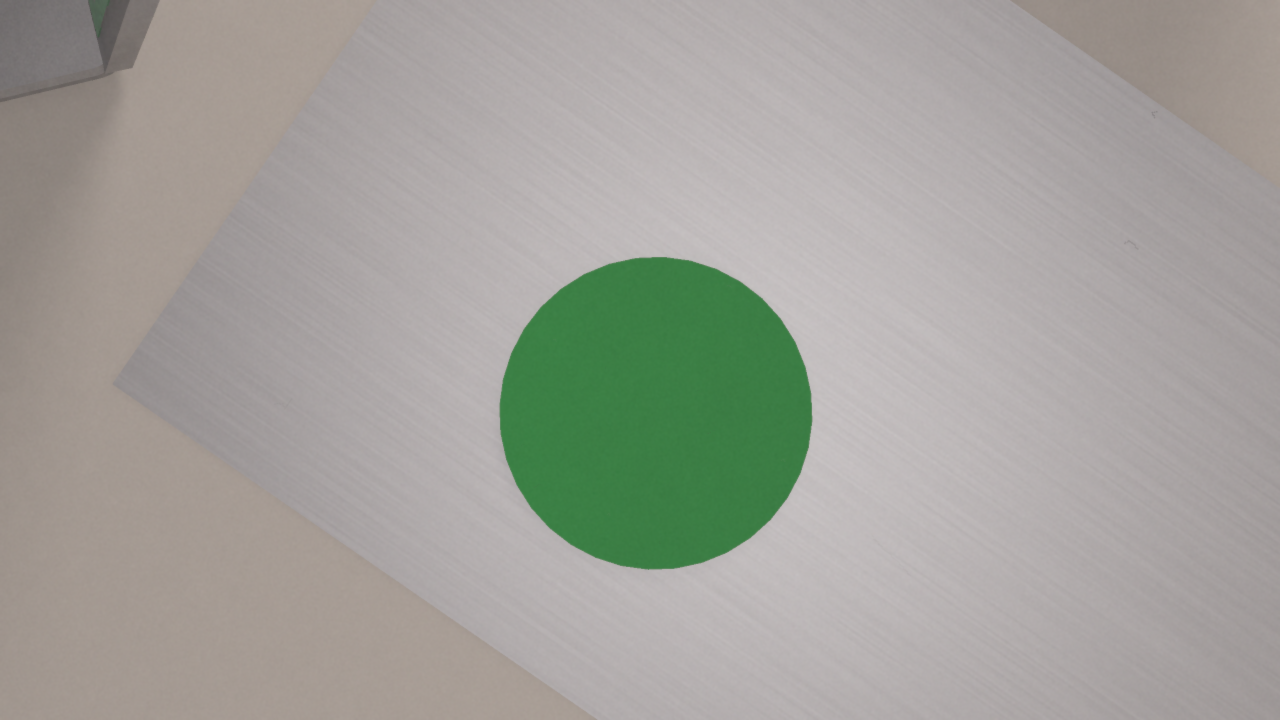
the coaster at (655,413) observed depth: 79.0 cm
pixel (947,224) camera depth: 79.3 cm
pixel (595,13) camera distance: 79.2 cm
lens-to-pixel (772,414) distance: 79.0 cm
pixel (595,13)–the coaster at (655,413) distance: 11.7 cm
pixel (270,92) distance to camera: 79.3 cm
